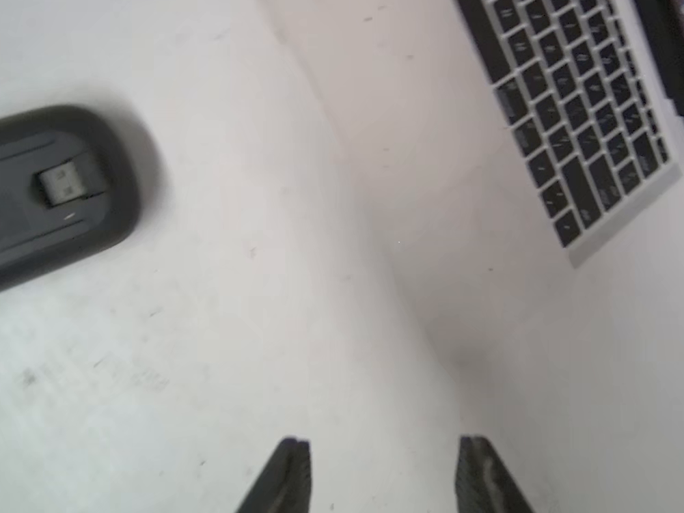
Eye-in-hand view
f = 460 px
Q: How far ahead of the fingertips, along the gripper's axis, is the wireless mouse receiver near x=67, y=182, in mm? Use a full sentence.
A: Counting only the direction the gripper points, the wireless mouse receiver near x=67, y=182 is ahead of the jaw tips by 93 mm.
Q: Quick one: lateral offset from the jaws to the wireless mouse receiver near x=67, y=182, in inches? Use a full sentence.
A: With respect to the gripper tips, the lateral displacement of the wireless mouse receiver near x=67, y=182 is 4.6 in to the left.
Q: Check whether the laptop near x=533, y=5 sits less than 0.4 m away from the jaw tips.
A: Yes
